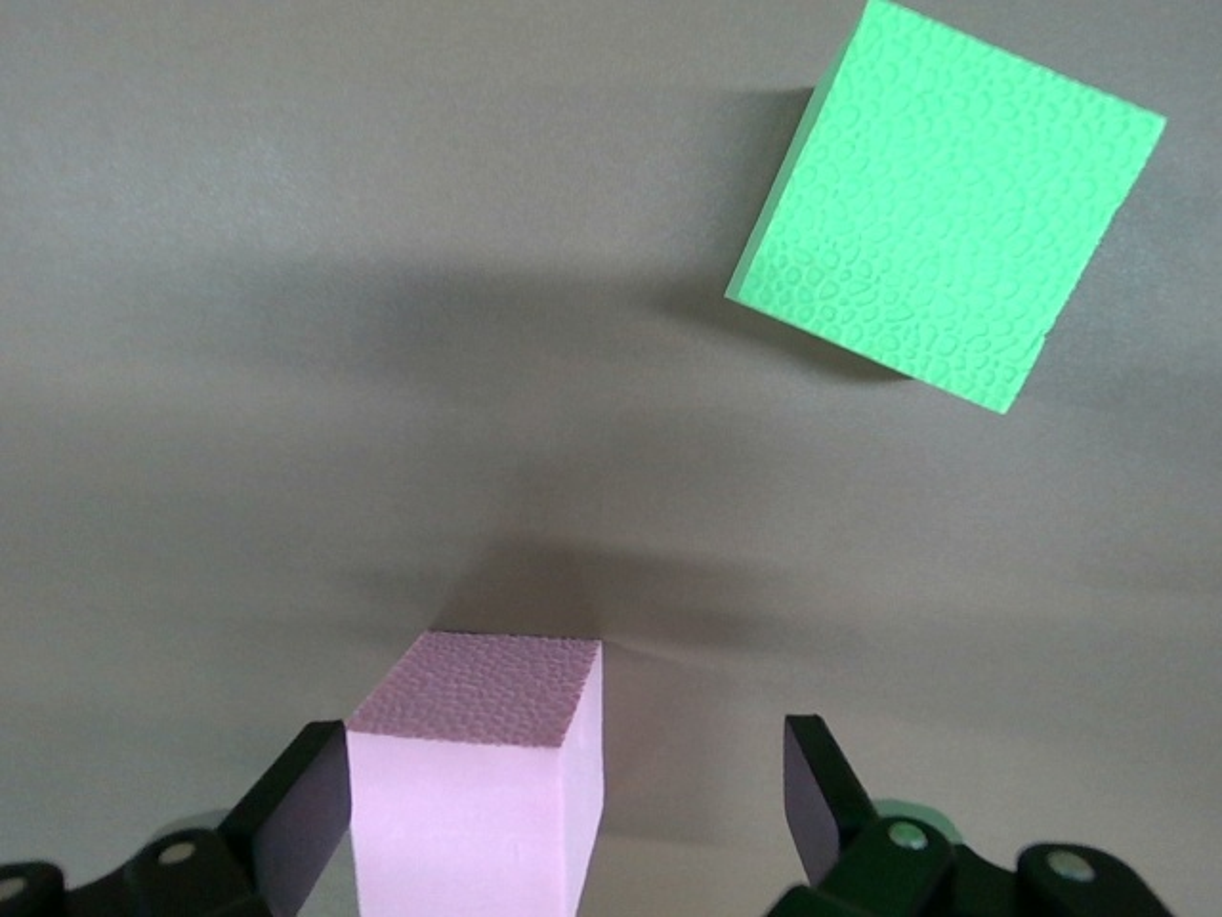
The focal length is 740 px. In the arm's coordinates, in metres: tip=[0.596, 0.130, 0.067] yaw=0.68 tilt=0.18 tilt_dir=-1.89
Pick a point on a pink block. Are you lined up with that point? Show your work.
Pink block: pixel (478, 740)
Where the gripper would land: (612, 604)
Offset right in the picture ≈ -0.027 m
Offset up in the picture ≈ -0.014 m
Picture right, in the arm's axes = (cos(yaw), sin(yaw)) = (cos(0.68), sin(0.68)) = (0.778, 0.629)
Picture up, in the arm's axes = (-sin(yaw), cos(yaw)) = (-0.629, 0.778)
Move = offset right * picture right + offset up * picture up = -0.027 * (0.778, 0.629) + (-0.014) * (-0.629, 0.778) = (-0.012, -0.028) m
Target = tip + move = (0.596, 0.130) + (-0.012, -0.028) = (0.584, 0.102) m
Distance to move = sqrt((-0.012)^2 + (-0.028)^2) = 0.030 m
Lined up (within 0.02 m)? 0.030 >= 0.02, so no
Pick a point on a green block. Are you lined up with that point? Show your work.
Green block: pixel (957, 176)
Where the gripper would land: (612, 604)
Offset right in the picture ≈ 0.077 m
Offset up in the picture ≈ 0.115 m
Picture right, in the arm's axes = (cos(yaw), sin(yaw)) = (cos(0.68), sin(0.68)) = (0.778, 0.629)
Picture up, in the arm's axes = (-sin(yaw), cos(yaw)) = (-0.629, 0.778)
Move = offset right * picture right + offset up * picture up = 0.077 * (0.778, 0.629) + 0.115 * (-0.629, 0.778) = (-0.012, 0.138) m
Target = tip + move = (0.596, 0.130) + (-0.012, 0.138) = (0.584, 0.268) m
Distance to move = sqrt((-0.012)^2 + 0.138^2) = 0.139 m
Lined up (within 0.02 m)? 0.139 >= 0.02, so no
